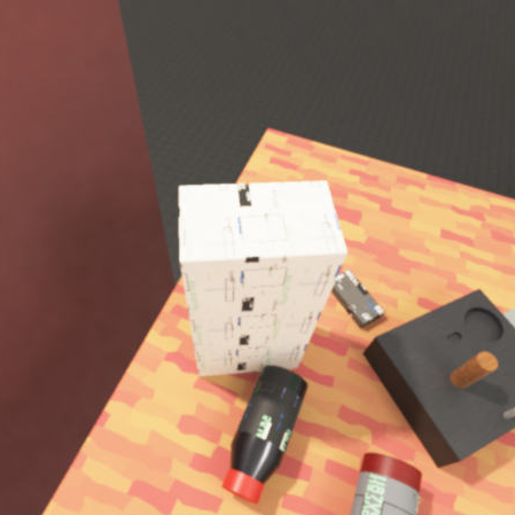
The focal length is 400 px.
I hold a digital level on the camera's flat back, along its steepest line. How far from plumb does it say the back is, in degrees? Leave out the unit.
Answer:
54
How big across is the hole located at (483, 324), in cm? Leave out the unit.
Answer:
4
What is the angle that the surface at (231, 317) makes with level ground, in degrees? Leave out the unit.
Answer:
90
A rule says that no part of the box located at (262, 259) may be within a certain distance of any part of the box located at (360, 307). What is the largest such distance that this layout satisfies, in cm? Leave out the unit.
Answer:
6
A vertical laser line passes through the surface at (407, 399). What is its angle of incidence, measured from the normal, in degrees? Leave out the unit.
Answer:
90
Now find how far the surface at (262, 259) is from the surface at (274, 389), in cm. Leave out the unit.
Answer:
15
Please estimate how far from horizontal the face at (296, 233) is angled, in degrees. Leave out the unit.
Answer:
0
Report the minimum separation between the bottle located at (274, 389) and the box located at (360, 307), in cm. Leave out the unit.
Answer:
9
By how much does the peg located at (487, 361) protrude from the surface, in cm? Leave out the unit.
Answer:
4
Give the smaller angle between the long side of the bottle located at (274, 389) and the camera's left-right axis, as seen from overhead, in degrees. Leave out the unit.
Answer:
67
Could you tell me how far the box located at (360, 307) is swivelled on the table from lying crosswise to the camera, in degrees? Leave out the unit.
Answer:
59
